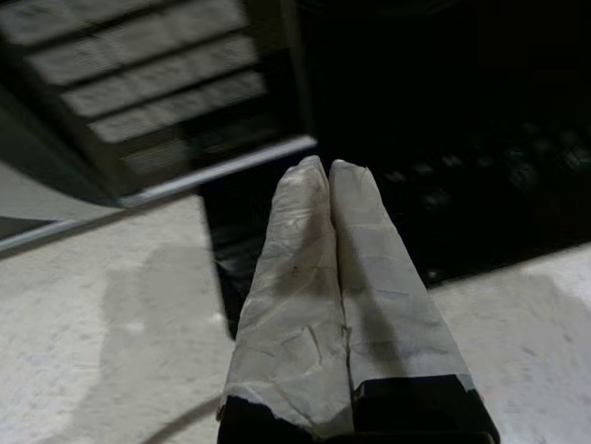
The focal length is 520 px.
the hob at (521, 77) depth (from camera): 11 inches.
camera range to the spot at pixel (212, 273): 11 inches.
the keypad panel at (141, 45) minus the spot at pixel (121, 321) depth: -4 inches.
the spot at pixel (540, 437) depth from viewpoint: 9 inches.
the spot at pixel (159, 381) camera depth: 10 inches.
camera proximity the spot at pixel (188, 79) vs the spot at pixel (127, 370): The spot at pixel (188, 79).
